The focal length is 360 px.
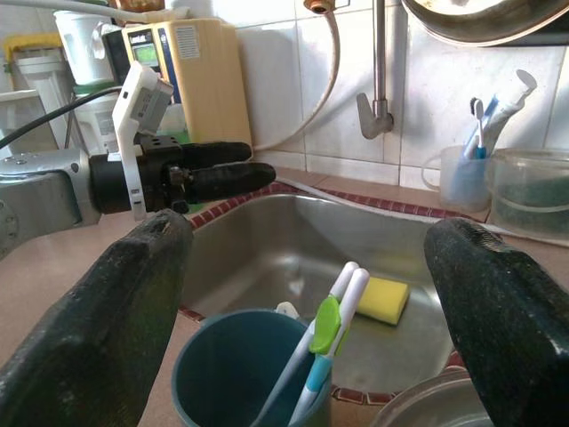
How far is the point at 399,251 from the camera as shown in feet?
1.793

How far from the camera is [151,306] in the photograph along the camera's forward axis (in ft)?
0.231

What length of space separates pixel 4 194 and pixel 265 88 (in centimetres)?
53.9

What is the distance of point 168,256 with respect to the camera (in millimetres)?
80

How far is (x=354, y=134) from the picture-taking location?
2.040ft

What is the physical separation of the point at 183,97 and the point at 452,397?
554 mm

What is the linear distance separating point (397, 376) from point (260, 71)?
0.564 metres

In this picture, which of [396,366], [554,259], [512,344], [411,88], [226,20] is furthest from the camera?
[226,20]

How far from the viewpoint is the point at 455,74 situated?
1.615 ft

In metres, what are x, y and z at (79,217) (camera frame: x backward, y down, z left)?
(-0.257, 0.005, 0.149)

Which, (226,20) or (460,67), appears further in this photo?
(226,20)

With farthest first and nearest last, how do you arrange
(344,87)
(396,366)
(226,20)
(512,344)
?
1. (226,20)
2. (344,87)
3. (396,366)
4. (512,344)

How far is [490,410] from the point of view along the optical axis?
2.78 inches

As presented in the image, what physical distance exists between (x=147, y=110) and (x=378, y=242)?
0.417 meters

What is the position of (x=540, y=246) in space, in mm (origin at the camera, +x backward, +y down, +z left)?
(-406, 42, -291)

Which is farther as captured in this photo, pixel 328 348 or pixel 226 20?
pixel 226 20

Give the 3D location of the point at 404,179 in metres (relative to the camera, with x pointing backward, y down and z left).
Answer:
(-0.596, -0.052, -0.199)

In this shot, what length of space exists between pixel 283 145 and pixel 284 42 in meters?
0.190

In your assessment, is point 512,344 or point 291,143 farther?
point 291,143

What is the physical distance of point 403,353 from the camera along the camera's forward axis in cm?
47.7

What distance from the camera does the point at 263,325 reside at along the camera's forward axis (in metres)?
0.222

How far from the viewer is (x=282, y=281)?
0.648 meters

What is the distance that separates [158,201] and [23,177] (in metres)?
0.086
